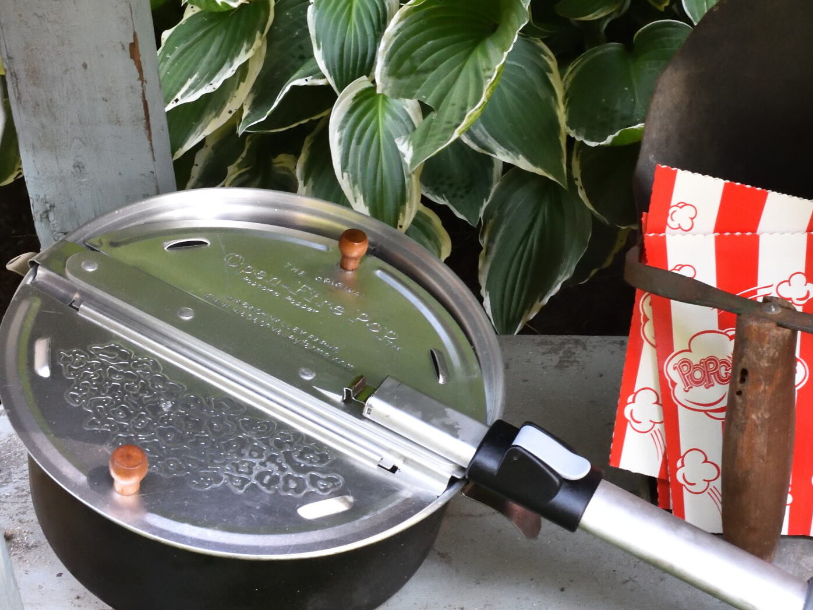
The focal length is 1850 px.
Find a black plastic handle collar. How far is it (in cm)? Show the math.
Location: (530, 477)
Edge pixels: (479, 447), (586, 509)
Size in the image = √((586 − 479)² + (509 − 447)²) = 124 px
Actual size ≈ 5.8 cm
Depth = focal length × actual size / size in the image = 1850 × 5.8 / 124 = 86.5 cm
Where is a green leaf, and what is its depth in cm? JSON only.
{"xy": [448, 58], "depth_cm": 110.9}
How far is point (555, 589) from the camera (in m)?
0.961
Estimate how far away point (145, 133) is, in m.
1.034
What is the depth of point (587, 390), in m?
1.109
